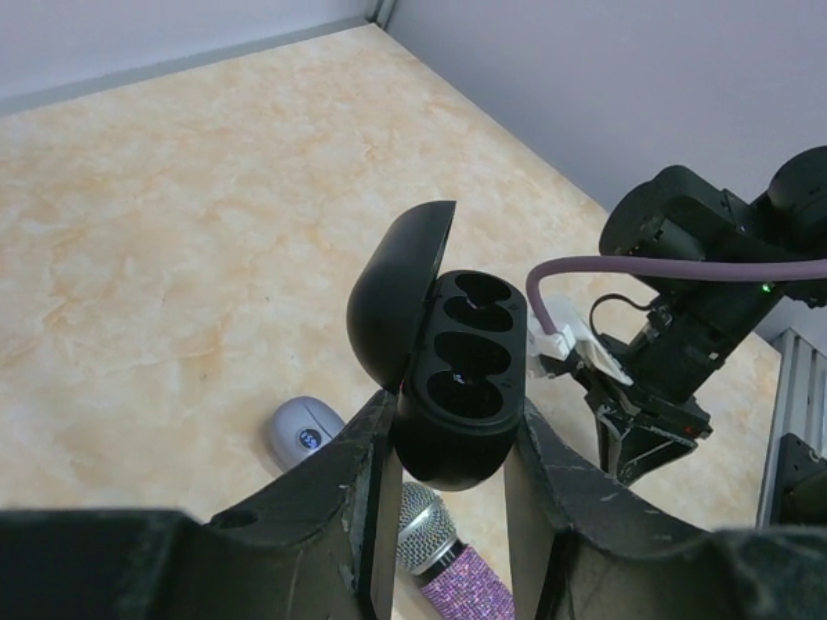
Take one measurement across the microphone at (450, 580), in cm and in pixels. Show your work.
True size ≈ 4.1 cm
Edge pixels: (426, 599), (480, 558)
Size in the image = √((480 − 426)² + (599 − 558)²) = 68 px
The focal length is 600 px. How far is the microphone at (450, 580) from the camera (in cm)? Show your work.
Distance = focal length × true size / size in the image = 600 × 4.1 / 68 = 36.2 cm
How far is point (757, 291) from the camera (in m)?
0.37
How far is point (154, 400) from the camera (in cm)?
38.1
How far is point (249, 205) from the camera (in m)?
0.52
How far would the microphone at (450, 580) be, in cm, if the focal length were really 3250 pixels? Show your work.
Distance = focal length × true size / size in the image = 3250 × 4.1 / 68 = 196.0 cm
